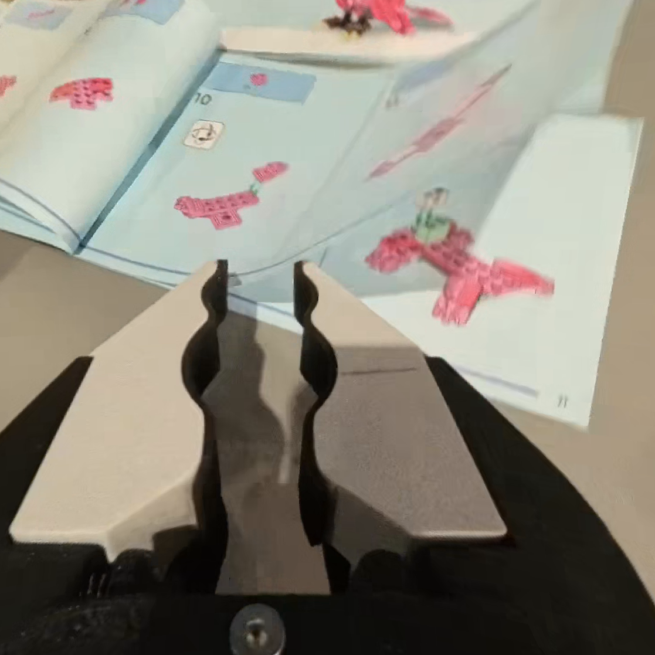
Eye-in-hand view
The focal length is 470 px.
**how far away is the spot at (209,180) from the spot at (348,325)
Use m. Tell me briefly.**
Straight line: 0.126 m.

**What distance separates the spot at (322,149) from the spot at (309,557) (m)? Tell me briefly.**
Just about 0.156 m.

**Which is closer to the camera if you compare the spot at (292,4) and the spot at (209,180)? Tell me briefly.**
Closer: the spot at (209,180)

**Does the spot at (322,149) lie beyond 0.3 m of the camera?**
no

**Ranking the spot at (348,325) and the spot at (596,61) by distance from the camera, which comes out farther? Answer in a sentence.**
The spot at (596,61), it's more distant.

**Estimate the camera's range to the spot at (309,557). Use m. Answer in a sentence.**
The depth is 0.146 m.

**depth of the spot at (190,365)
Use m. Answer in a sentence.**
I'd say 0.093 m.

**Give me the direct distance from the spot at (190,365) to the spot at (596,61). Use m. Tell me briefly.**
approx 0.218 m

